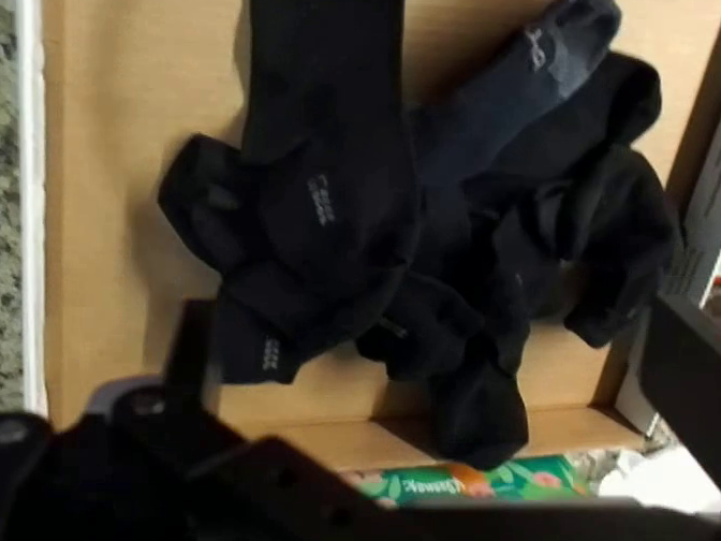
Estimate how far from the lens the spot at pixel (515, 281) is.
Approximately 467 millimeters.
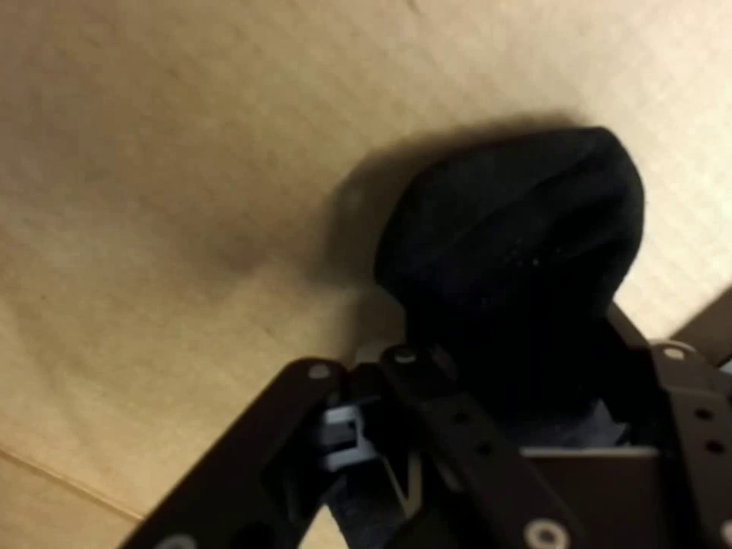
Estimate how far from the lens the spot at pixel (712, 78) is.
Approximately 142 millimeters.
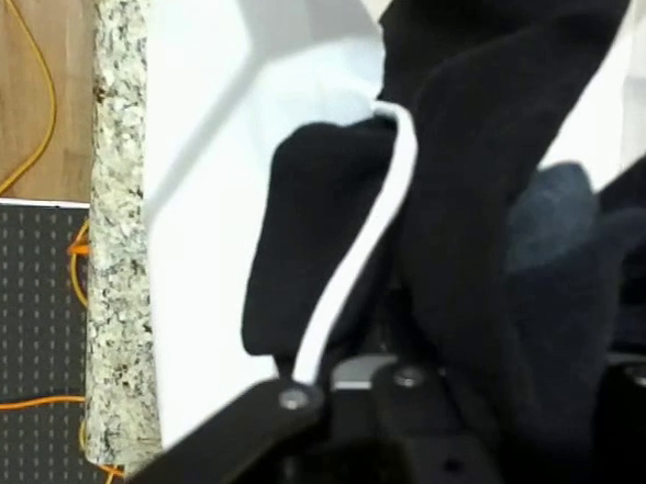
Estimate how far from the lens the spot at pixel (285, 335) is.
Approximately 157 millimeters.
